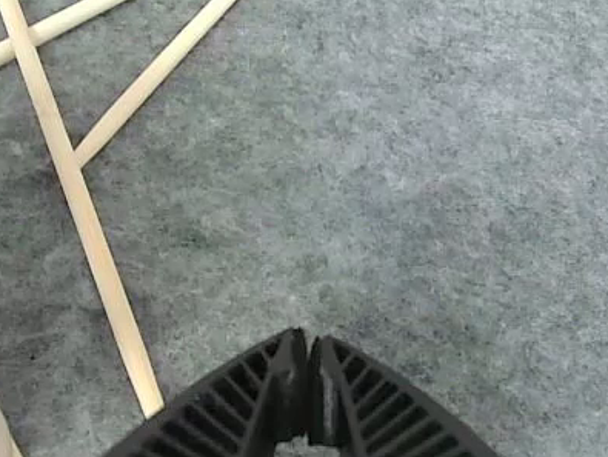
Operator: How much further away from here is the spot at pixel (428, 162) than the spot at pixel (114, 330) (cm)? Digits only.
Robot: 3.2
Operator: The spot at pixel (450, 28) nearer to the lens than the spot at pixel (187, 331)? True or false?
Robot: False
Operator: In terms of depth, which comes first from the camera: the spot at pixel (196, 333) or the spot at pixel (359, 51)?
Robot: spot at pixel (196, 333)
